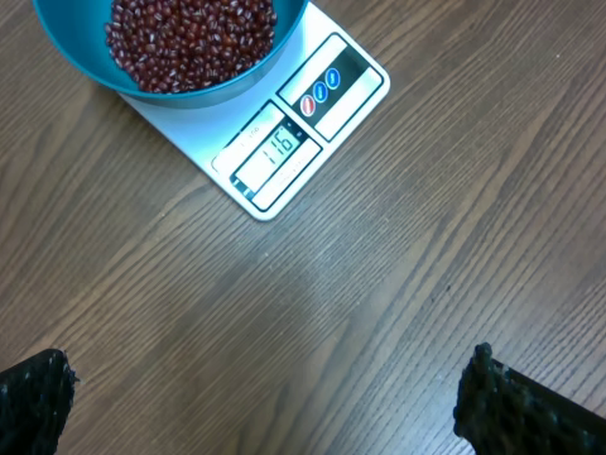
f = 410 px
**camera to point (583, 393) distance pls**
The distance between the lens and point (583, 393) is 0.331 m.

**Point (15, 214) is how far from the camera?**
Looking through the camera, point (15, 214) is about 0.311 m away.

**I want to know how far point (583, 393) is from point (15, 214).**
A string stretched from point (583, 393) to point (15, 214) would measure 0.469 m.

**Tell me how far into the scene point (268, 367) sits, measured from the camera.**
From where the picture was taken, point (268, 367) is about 0.314 m away.

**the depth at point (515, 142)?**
The range from the camera to point (515, 142) is 0.343 m.

